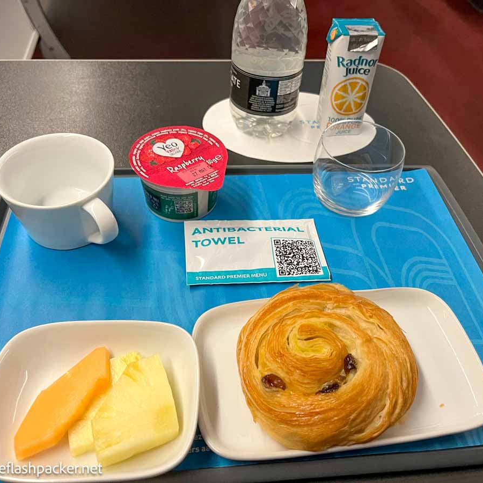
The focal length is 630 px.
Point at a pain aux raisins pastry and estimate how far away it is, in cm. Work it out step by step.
Pixel: (325, 368)
Edges: (238, 344), (414, 392)
Size in the image = sqrt((414 - 238)^2 + (392 - 344)^2) = 182 px
True size ≈ 10.4 cm
Distance = focal length * true size / size in the image = 630 * 10.4 / 182 = 36.0 cm
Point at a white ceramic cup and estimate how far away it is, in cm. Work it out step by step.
Pixel: (60, 189)
Edges: (11, 148), (115, 237)
Size in the image = sqrt((115 - 11)^2 + (237 - 148)^2) = 137 px
True size ≈ 9.6 cm
Distance = focal length * true size / size in the image = 630 * 9.6 / 137 = 44.1 cm
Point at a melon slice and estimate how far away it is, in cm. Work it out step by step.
Pixel: (62, 403)
Edges: (16, 456), (107, 351)
Size in the image = sqrt((107 - 16)^2 + (456 - 351)^2) = 139 px
True size ≈ 7.7 cm
Distance = focal length * true size / size in the image = 630 * 7.7 / 139 = 34.9 cm
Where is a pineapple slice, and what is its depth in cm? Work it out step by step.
Pixel: (135, 413)
Edges: (105, 465), (162, 363)
Size in the image = sqrt((162 - 105)^2 + (465 - 363)^2) = 117 px
True size ≈ 6.3 cm
Distance = focal length * true size / size in the image = 630 * 6.3 / 117 = 33.9 cm
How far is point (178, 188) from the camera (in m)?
0.442
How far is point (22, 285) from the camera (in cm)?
42.6
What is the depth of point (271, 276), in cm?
44.3
